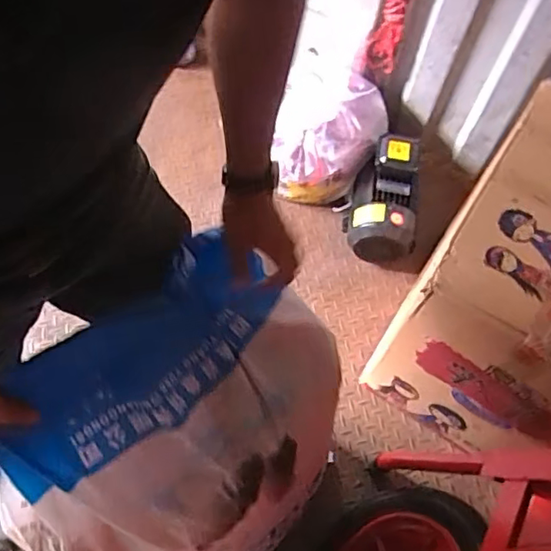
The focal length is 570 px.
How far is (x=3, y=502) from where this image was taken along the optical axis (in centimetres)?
62.3

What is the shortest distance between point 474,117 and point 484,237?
2.223 ft

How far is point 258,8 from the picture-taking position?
0.549 m

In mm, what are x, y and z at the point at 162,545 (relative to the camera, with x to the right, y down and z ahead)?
(-136, 324, 685)

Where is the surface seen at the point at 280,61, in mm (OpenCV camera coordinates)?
(5, -216, 579)

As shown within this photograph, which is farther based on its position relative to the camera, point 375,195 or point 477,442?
point 375,195

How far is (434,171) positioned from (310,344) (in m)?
0.983

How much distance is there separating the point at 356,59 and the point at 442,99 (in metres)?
0.251

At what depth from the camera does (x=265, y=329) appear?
2.488 ft

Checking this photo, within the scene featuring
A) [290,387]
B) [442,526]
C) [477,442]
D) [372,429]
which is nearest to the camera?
[290,387]

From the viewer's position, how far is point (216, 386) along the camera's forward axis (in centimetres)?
72.0

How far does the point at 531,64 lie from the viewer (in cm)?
131.3

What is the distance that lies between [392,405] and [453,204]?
22.88 inches

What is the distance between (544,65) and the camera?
1309mm

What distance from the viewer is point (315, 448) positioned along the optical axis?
0.771 meters

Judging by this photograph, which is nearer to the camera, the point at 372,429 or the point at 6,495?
the point at 6,495

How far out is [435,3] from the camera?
134.7 cm

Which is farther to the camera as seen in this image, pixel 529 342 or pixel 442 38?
pixel 442 38

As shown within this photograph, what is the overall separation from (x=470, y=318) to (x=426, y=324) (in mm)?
86

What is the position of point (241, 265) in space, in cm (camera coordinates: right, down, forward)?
(-4.0, -1.1, 65.9)

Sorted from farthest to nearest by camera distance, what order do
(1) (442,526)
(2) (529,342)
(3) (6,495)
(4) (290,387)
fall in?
(1) (442,526)
(2) (529,342)
(4) (290,387)
(3) (6,495)

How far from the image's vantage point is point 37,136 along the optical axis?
39.3 cm

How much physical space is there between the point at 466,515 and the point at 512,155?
26.26 inches
